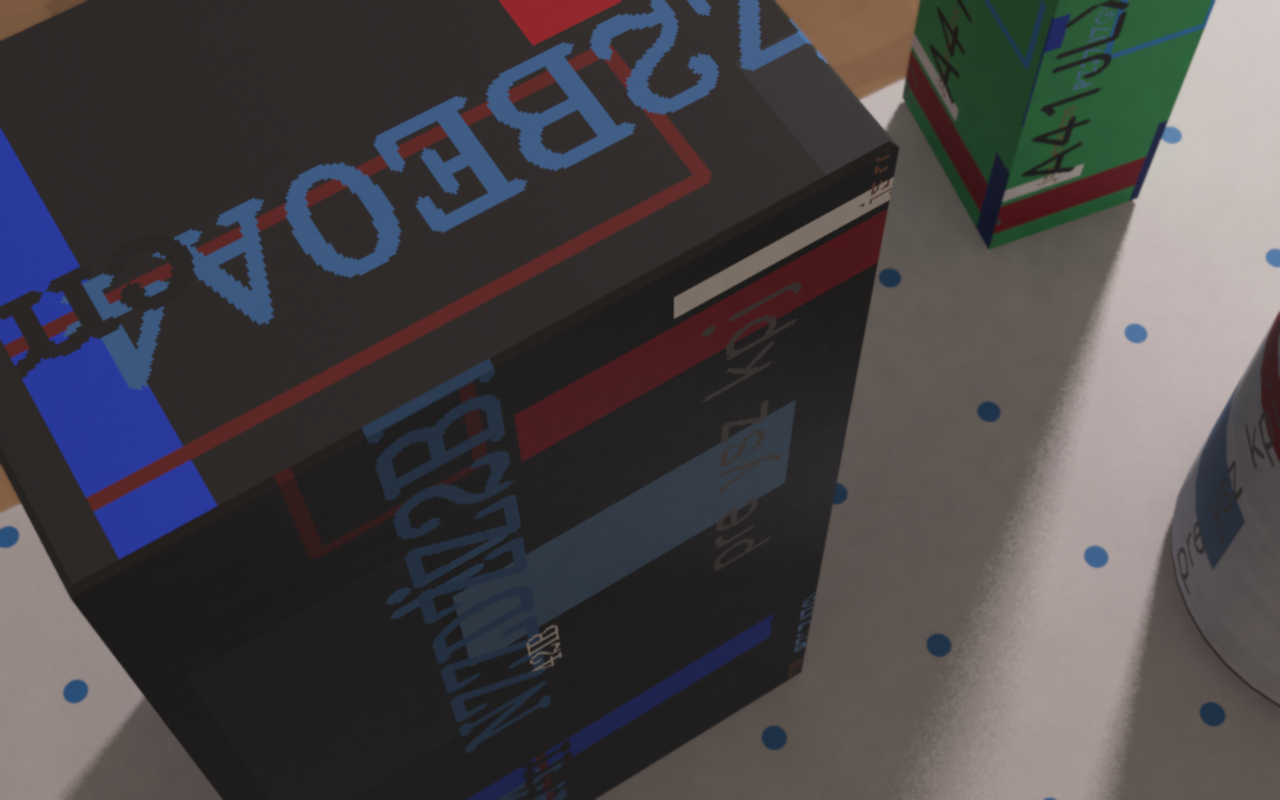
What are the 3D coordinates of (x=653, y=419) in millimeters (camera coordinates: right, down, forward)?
(2, 2, 213)

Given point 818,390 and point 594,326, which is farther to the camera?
point 818,390

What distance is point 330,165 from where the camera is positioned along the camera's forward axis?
193 mm

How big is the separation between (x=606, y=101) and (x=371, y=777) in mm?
106

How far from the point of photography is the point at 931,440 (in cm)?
35.8

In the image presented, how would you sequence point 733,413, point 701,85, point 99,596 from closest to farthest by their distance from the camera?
point 99,596 < point 701,85 < point 733,413

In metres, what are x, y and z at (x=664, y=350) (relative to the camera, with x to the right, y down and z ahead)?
(0.003, -0.005, 0.200)

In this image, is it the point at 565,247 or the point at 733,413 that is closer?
the point at 565,247

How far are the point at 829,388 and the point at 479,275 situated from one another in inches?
2.53

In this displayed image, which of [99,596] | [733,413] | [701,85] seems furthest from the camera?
[733,413]

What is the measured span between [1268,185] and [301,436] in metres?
0.266

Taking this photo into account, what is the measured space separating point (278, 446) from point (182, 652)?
29 mm

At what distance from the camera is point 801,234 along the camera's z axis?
19.7 cm

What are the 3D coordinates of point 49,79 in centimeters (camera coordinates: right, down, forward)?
(-6.2, -3.4, 19.8)

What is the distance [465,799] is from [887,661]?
9.0cm

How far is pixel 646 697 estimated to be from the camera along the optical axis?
0.295 m

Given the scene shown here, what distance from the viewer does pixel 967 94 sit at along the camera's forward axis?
0.360 m

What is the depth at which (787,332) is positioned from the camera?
0.215 m

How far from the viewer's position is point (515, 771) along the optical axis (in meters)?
0.287

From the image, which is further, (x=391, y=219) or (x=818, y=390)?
(x=818, y=390)

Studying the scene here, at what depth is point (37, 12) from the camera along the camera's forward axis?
1290 millimetres

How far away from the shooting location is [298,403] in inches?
7.07
